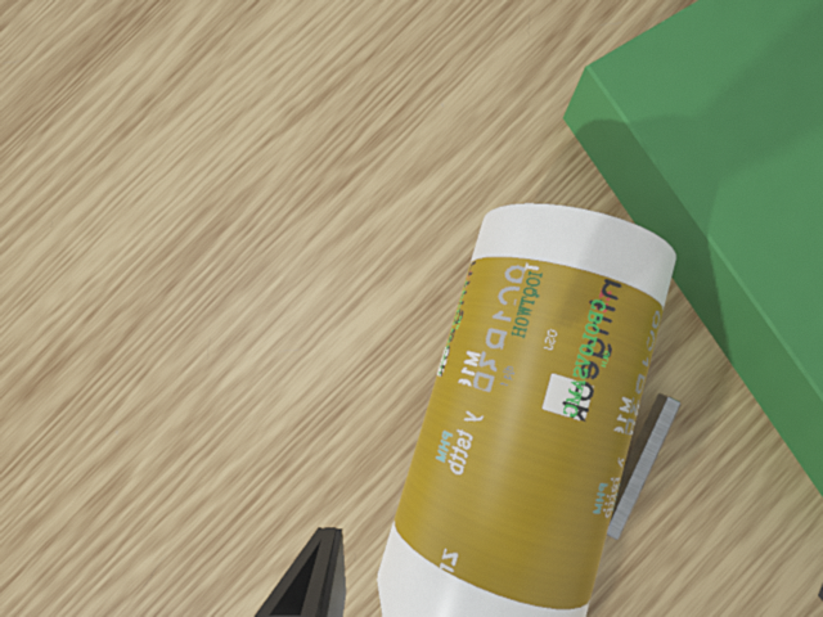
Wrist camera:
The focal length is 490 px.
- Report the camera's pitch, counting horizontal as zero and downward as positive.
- 81 degrees
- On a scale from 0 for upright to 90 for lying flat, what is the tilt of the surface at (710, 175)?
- 90 degrees
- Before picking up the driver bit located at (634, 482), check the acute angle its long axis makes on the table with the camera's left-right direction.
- 63 degrees
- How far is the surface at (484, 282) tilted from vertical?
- 35 degrees
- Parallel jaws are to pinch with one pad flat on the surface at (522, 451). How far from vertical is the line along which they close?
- 5 degrees
